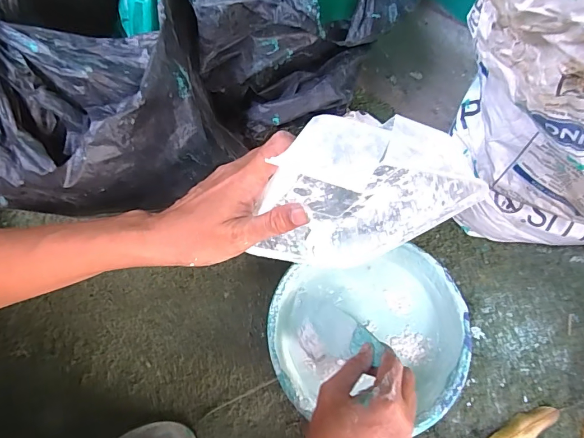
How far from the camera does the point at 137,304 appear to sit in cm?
48.7

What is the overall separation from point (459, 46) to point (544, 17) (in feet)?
1.484

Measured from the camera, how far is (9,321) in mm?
487

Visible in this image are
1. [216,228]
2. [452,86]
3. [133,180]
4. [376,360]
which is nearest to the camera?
[216,228]

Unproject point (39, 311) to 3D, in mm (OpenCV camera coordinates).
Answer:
(-298, 109, 485)

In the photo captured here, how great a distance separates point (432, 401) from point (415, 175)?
0.784 feet

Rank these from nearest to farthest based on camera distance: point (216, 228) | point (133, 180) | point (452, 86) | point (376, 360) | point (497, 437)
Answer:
point (216, 228), point (133, 180), point (376, 360), point (497, 437), point (452, 86)

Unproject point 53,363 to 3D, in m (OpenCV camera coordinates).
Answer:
(-0.277, 0.169, 0.477)

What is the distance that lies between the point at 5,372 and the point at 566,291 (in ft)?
2.191

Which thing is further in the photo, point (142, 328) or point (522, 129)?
point (142, 328)

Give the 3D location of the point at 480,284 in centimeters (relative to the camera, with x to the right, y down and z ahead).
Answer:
(22.2, 7.8, 48.4)

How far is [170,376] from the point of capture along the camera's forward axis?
468 millimetres

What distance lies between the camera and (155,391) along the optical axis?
18.28 inches

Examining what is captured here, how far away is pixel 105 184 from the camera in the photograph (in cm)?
31.3

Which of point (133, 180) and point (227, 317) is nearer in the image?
point (133, 180)

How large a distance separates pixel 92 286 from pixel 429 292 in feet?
1.271

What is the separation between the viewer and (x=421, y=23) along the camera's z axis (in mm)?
580

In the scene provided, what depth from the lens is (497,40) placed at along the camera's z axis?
0.862ft

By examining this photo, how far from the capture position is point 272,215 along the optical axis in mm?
275

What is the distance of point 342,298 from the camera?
45.5 centimetres

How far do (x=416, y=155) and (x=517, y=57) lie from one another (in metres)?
0.102

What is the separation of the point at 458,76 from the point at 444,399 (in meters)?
0.418

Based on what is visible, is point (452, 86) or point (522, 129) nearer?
point (522, 129)
